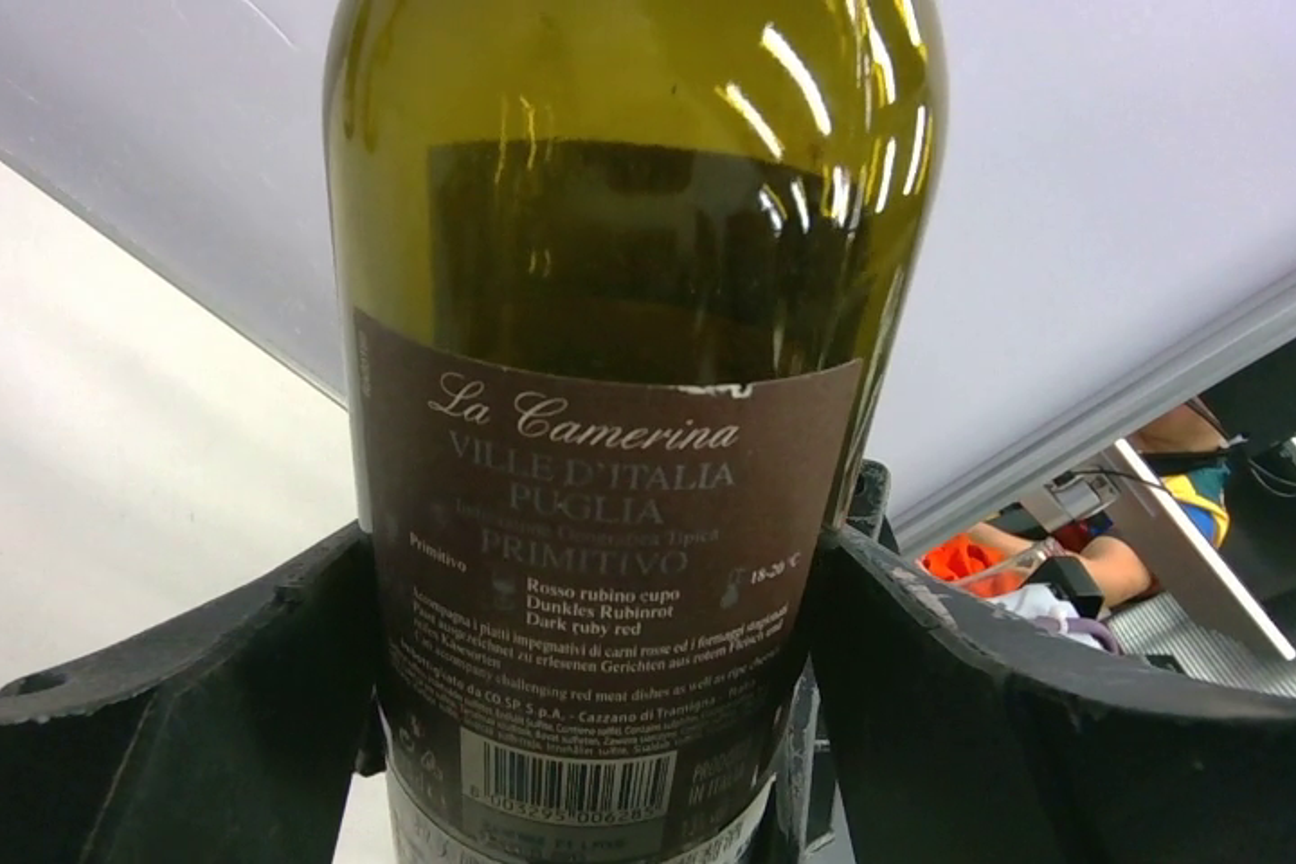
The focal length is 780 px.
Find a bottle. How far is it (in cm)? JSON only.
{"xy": [636, 170], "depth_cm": 6.9}
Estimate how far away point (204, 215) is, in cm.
57.5
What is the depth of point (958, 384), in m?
0.641
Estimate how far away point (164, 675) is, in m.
0.075
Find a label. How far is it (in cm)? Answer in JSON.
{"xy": [598, 512], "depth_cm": 8.1}
